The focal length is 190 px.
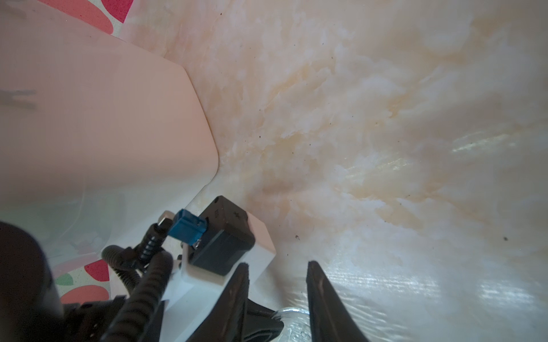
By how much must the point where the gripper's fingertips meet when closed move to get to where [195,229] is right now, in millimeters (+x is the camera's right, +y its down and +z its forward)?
(-48, -15, 22)

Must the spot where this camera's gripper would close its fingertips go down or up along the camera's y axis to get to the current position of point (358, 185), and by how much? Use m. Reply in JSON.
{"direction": "up", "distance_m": 0.037}

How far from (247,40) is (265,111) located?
8.2 cm

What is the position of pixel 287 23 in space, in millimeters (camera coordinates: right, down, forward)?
(13, -128, 185)

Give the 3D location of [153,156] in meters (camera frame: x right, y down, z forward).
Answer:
(-0.117, -0.009, 0.186)

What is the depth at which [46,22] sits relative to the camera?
0.168 metres

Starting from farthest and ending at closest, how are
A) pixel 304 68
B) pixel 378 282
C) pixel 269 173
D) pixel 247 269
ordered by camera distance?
pixel 269 173, pixel 304 68, pixel 378 282, pixel 247 269

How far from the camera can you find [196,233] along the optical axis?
4.63 inches

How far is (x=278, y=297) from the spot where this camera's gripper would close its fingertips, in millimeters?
134

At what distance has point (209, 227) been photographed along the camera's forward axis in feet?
0.389

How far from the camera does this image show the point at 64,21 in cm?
18.2

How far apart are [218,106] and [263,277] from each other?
20.3 cm

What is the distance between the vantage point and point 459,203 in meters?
0.117

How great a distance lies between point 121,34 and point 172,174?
1.561ft

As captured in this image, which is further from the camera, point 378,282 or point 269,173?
point 269,173

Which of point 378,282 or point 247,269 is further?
point 378,282

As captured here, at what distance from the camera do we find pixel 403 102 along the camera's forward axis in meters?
0.133

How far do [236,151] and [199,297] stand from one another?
14.7 centimetres

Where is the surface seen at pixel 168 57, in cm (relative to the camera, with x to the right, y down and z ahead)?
(-17.9, -17.2, 32.4)

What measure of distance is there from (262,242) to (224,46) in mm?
224

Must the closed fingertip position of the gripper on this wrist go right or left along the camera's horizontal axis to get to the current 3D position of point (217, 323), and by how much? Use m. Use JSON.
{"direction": "left", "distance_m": 0.019}

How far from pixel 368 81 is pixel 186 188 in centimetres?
21.7

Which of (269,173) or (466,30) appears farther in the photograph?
(269,173)

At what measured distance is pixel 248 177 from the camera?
0.732 ft

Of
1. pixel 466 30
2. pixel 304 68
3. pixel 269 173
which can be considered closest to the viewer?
pixel 466 30

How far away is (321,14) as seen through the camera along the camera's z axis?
0.164 metres

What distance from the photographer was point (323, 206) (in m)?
0.170
